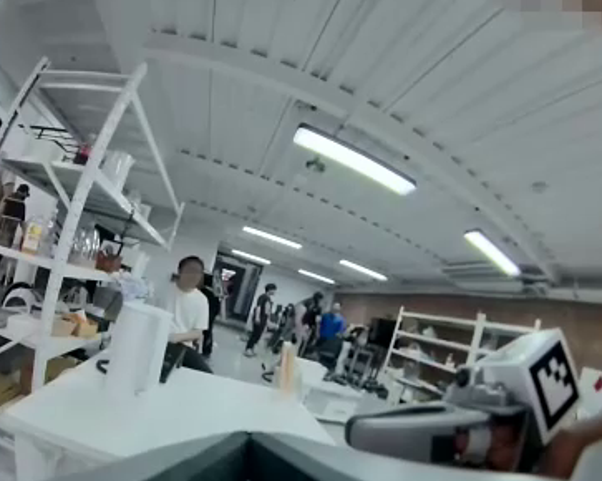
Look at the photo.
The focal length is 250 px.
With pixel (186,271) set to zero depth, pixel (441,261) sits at 2.80 m.
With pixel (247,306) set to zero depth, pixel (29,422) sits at -5.08 m.
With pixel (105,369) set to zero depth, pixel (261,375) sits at 2.93 m.
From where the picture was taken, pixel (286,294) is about 5.33 m away.
